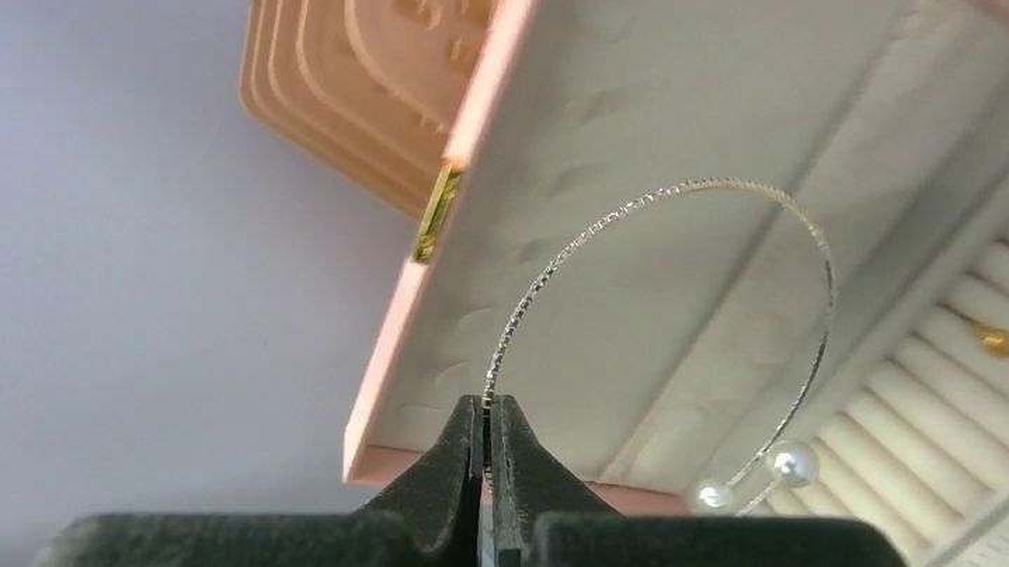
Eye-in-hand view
I'm about to grab the pearl at [790, 456]. How wide is it?
0.02 meters
